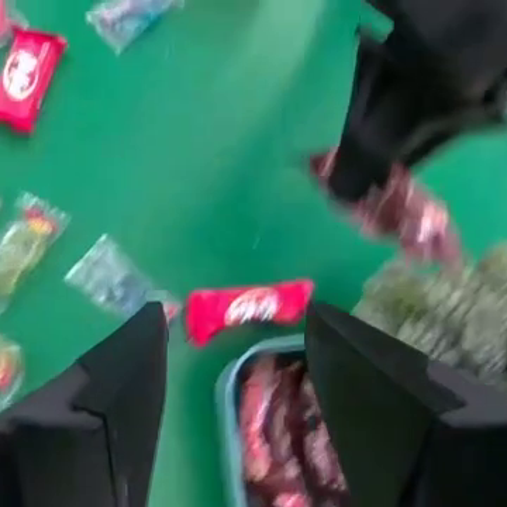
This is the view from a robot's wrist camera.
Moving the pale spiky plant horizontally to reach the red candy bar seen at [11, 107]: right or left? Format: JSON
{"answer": "left"}
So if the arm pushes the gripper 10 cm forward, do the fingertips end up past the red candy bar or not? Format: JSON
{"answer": false}
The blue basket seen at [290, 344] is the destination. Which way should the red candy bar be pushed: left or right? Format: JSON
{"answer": "right"}
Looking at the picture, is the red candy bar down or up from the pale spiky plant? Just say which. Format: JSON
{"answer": "up"}
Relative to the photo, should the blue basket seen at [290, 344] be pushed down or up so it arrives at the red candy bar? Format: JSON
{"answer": "up"}
